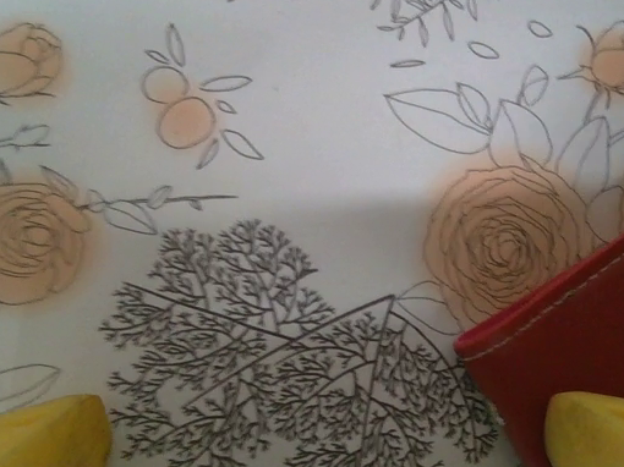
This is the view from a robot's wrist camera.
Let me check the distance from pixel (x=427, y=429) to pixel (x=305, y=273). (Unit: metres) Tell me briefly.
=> Pixel (x=427, y=429) and pixel (x=305, y=273) are 0.043 m apart.
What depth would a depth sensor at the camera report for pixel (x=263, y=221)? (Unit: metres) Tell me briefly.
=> The camera is separated from pixel (x=263, y=221) by 0.105 m.
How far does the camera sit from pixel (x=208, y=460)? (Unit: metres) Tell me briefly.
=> Pixel (x=208, y=460) is at a depth of 0.098 m.
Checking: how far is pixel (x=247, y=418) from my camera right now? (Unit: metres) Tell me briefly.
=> The image puts pixel (x=247, y=418) at a depth of 0.100 m.
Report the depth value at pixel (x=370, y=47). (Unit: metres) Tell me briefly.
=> Pixel (x=370, y=47) appears at a camera distance of 0.111 m.
